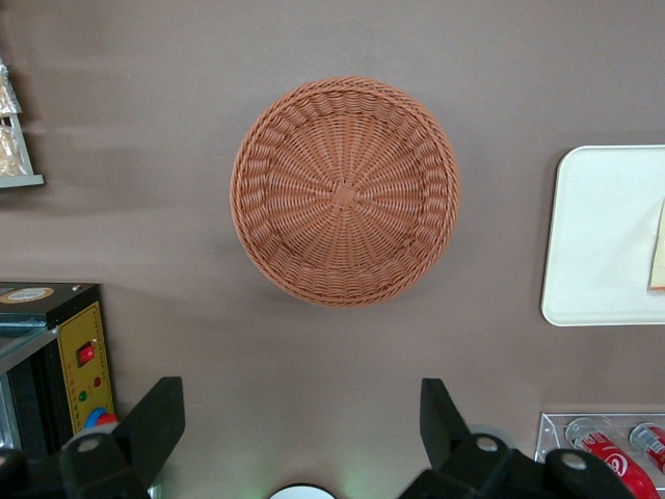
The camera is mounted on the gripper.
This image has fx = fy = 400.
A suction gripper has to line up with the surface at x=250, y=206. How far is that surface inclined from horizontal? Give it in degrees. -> 55
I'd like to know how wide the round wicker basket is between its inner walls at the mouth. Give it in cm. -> 27.4
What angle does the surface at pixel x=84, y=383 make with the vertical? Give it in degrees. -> 0
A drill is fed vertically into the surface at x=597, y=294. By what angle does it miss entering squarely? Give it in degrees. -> 0
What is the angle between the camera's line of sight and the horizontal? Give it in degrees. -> 76
